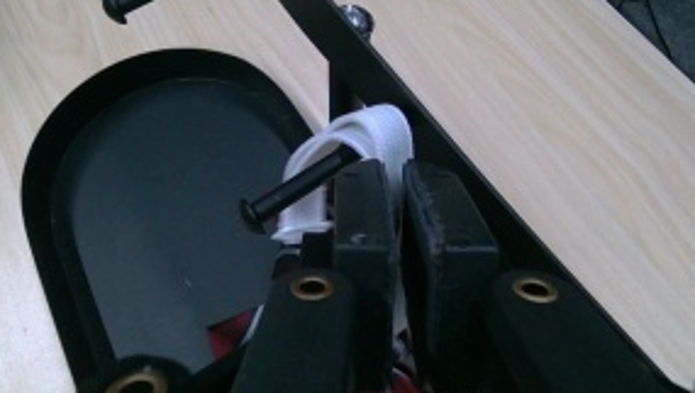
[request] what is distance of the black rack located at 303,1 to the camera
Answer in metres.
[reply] 0.128
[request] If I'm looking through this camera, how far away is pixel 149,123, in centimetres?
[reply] 32.3
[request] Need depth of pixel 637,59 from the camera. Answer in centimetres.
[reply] 36.3
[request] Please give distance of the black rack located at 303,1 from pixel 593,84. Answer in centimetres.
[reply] 28.6
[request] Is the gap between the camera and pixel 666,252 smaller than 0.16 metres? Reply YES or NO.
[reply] NO
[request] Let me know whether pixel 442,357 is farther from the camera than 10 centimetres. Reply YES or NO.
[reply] NO
